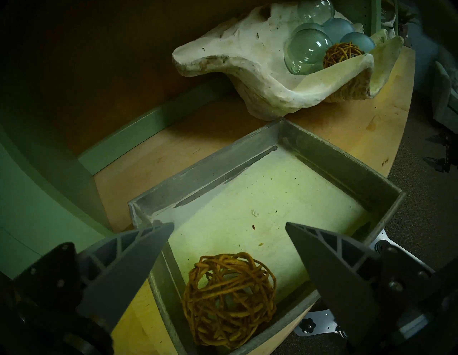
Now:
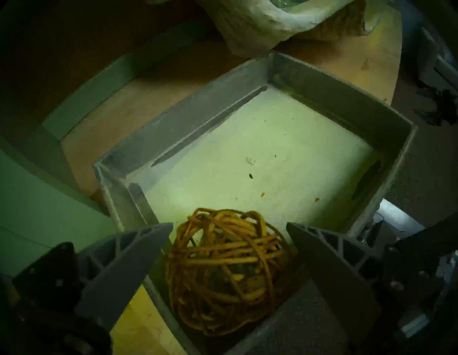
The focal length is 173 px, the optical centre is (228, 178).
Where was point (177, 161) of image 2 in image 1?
[195, 207]
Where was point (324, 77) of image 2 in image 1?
[323, 145]
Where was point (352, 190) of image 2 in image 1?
hidden
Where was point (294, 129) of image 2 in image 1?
[295, 188]
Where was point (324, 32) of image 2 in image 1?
[332, 97]
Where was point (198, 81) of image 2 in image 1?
[219, 137]
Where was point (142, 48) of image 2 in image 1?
[175, 101]
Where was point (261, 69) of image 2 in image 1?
[272, 133]
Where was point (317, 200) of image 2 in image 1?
hidden
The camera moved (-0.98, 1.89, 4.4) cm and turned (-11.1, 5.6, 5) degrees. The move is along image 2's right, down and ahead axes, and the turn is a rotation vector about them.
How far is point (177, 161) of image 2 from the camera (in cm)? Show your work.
Match in image 1: (195, 207)
Lens distortion: small
Without the rotation = (195, 207) rotated by (11.1, -5.6, -5) degrees = (179, 177)
Parallax in y = 177 - 161 = 16 px
Pixels from centre = 177 - 178 = -1 px
Depth = (focal length * move down - pixels from centre * move ahead) / parallax = (173 * 1.89 - (-1) * 4.4) / 16 = (326.97 - (-4.4)) / 16 = 331.37 / 16 = 20.7 cm
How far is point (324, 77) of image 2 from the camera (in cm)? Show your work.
Match in image 1: (323, 145)
Lens distortion: too large to triangulate
Depth by eye ~ 18.7 cm
